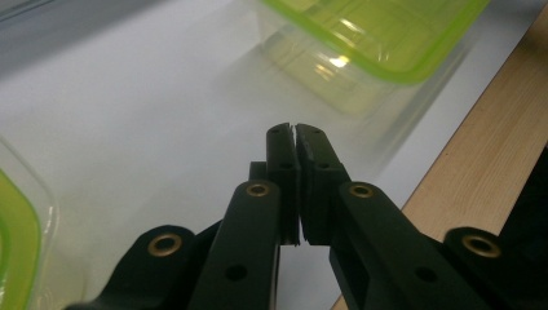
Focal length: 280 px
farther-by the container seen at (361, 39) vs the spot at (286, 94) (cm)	3
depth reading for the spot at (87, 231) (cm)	13
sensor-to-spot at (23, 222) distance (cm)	13
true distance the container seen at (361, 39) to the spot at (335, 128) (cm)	8
